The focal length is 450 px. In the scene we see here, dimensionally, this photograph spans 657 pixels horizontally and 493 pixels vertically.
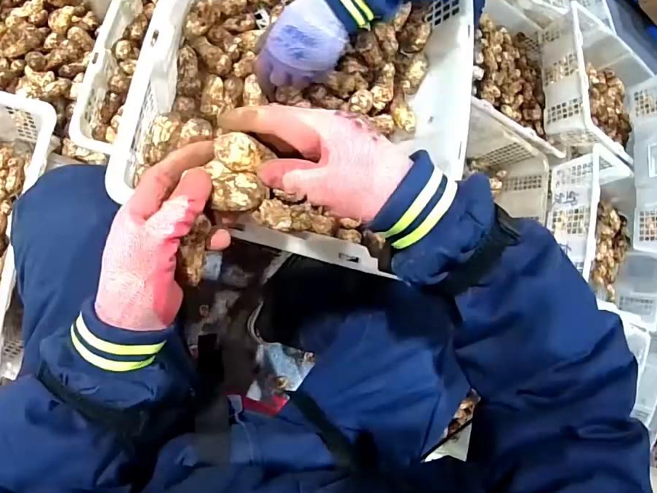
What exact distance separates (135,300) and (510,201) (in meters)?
1.03

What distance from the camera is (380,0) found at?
16.16 inches

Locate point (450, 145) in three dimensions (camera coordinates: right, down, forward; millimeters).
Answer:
(144, -114, 495)

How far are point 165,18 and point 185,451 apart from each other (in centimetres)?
39.7

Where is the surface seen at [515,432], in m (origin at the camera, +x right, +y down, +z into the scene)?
(0.152, 0.139, 0.304)

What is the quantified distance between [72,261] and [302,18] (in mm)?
342

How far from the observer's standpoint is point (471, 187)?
28.2 cm

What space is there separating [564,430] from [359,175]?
0.24 m

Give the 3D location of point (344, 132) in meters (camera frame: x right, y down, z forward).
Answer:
(0.012, -0.072, 0.281)

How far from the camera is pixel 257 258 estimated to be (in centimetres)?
89.3

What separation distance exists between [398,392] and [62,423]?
0.35 metres

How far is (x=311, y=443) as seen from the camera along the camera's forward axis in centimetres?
37.6

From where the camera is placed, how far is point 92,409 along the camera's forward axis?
0.831 ft

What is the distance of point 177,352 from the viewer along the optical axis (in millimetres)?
446

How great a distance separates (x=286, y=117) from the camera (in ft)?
0.94

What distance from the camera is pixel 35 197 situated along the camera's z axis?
0.34 m

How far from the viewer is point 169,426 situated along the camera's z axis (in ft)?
1.26
